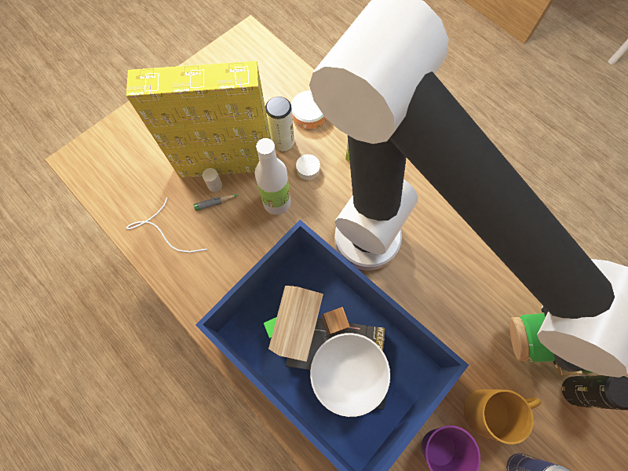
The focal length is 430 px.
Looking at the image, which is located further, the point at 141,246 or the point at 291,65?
the point at 291,65

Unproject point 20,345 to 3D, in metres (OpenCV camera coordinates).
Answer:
(-1.004, 0.375, 1.477)

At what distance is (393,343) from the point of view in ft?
2.733

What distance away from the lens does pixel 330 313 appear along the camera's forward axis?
77.1cm

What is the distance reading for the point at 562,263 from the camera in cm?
49.5

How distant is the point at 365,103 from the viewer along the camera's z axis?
0.423 meters

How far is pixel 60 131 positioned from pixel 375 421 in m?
1.684

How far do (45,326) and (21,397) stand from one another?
232mm

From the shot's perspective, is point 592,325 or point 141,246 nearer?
point 592,325

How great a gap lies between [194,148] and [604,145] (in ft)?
5.461

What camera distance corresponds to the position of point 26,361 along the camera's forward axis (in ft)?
4.787

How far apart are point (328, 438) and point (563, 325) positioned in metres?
0.453

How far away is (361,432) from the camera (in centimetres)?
78.1

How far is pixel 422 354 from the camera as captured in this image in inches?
32.52

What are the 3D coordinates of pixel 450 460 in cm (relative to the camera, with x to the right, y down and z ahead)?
(24.3, 39.9, 76.5)

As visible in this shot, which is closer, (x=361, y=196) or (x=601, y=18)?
(x=361, y=196)

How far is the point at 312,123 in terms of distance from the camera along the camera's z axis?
38.22 inches
